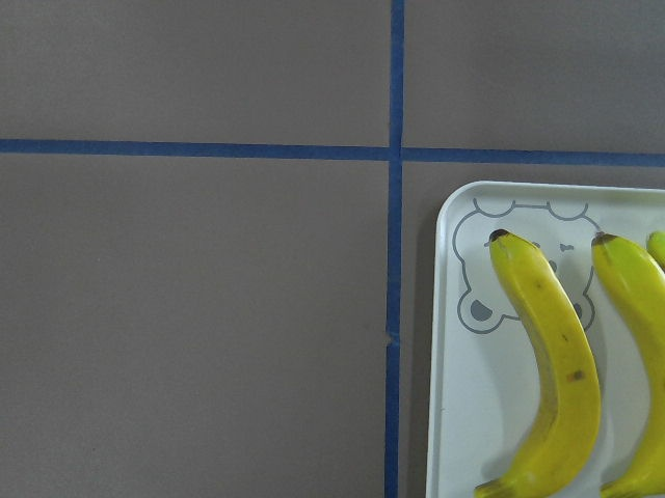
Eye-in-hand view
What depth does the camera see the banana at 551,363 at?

approx. 326 millimeters

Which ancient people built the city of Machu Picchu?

The Inca built Machu Picchu.

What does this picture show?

It shows yellow bananas on a white tray with a cartoon bear drawing, set on a grey-brown surface marked with blue lines.

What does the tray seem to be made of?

Probably plastic

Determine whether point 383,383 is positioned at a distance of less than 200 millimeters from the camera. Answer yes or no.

no

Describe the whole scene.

A plain grey-brown surface is divided by blue lines that cross each other. At the lower right is a white tray with a cartoon bear face printed on it, holding yellow bananas, and part of it runs out of view. The rest of the surface is empty.

